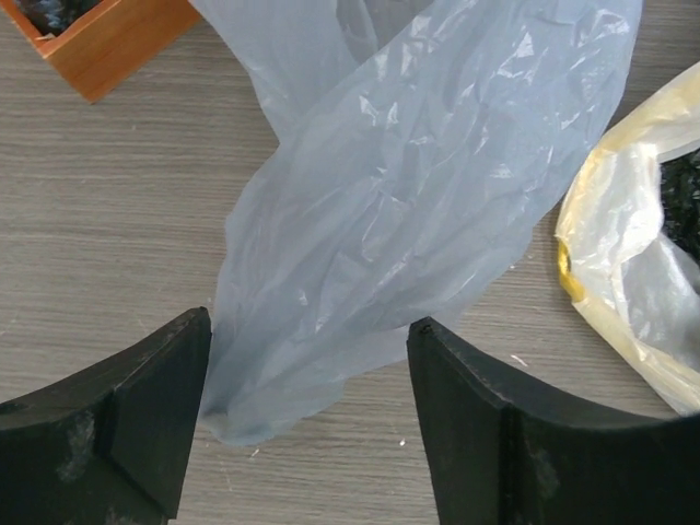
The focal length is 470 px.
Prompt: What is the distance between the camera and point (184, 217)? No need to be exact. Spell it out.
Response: Twenty-seven centimetres

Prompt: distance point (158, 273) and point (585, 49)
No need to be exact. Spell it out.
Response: Twenty-two centimetres

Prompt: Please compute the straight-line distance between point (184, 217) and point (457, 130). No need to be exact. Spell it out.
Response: Eighteen centimetres

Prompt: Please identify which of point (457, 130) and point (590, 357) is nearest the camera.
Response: Point (457, 130)

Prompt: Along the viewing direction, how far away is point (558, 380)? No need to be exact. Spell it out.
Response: Twenty-six centimetres

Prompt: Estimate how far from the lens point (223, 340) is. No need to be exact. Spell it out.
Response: Fourteen centimetres

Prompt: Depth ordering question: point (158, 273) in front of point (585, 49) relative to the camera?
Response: Nope

